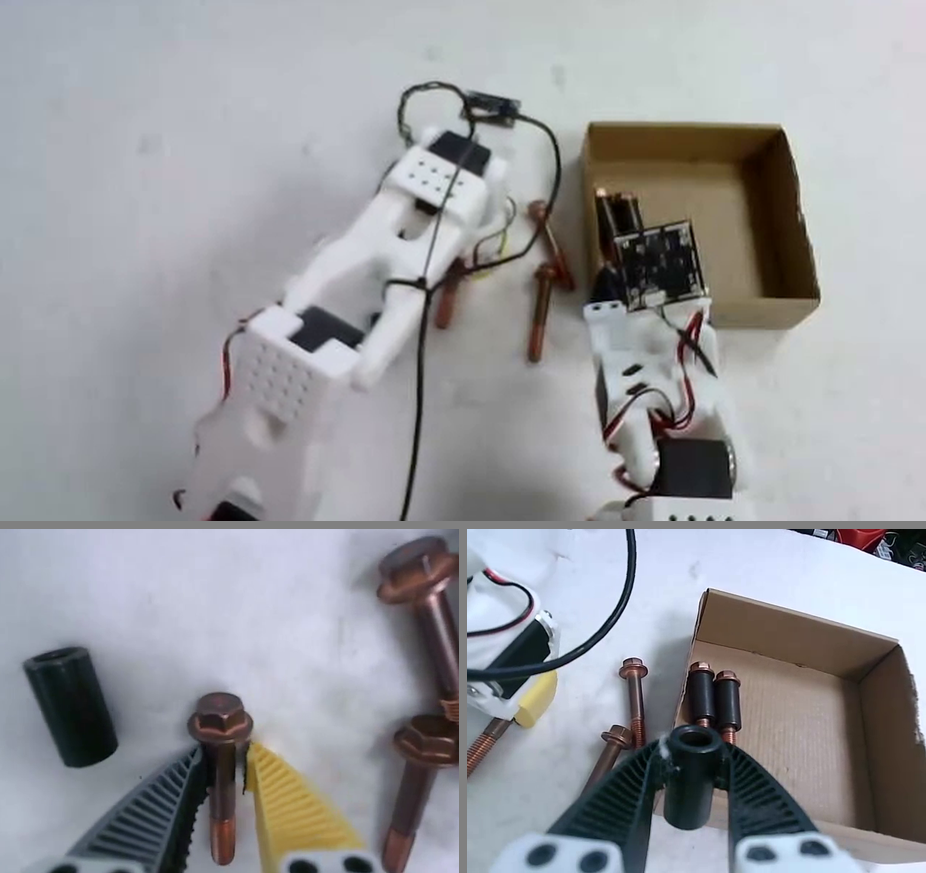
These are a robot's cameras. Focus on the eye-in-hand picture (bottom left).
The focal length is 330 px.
How far is the held bolt @ (220,720) from where the picture was taken? A rough figure will do. Use a full sentence.
=> From the lens, the held bolt @ (220,720) is about 10 cm away.
From where this photo was taken, how far away is the spot at pixel (214,596)? A rough figure will do. Use a full sentence.
=> Relative to the camera, the spot at pixel (214,596) sits at a depth of 11 cm.
Okay, the spot at pixel (43,769) versus the spot at pixel (70,715): which one's closer to the camera? Use a full sentence.
=> Depth-wise, of the spot at pixel (43,769) and the spot at pixel (70,715), the nearer is the spot at pixel (70,715).
Need depth of the spot at pixel (180,769) from the camera. A rough figure will do. Use a full sentence.
=> As far as I can tell, the spot at pixel (180,769) is 11 cm from the camera.
distance from camera to the spot at pixel (330,668)? A rough figure will do. Use a full sentence.
=> The distance between the lens and the spot at pixel (330,668) is 11 cm.
